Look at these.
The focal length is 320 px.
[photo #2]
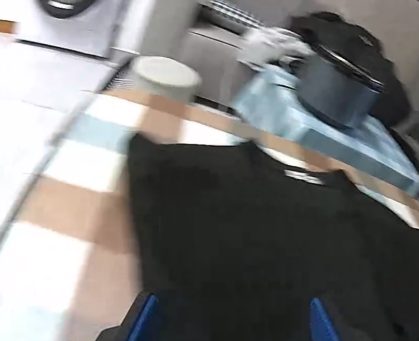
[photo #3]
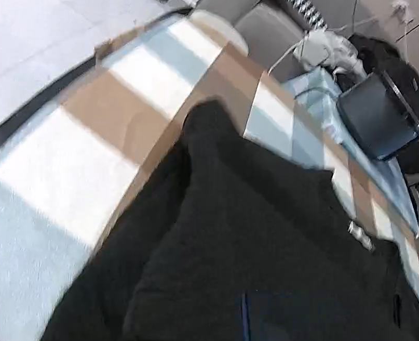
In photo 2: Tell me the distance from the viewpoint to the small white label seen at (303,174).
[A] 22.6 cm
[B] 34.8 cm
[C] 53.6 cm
C
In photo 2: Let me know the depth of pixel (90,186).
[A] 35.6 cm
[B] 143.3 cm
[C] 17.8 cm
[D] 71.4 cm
A
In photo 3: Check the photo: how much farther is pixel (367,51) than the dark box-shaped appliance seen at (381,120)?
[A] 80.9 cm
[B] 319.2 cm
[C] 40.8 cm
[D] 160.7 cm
A
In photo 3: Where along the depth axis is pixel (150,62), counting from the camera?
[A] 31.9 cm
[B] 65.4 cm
A
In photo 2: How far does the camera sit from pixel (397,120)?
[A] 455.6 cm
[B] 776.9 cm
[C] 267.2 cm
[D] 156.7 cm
D
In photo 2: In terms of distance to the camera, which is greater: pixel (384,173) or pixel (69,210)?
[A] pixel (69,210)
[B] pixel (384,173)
B
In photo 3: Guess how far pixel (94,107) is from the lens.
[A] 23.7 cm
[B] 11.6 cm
A
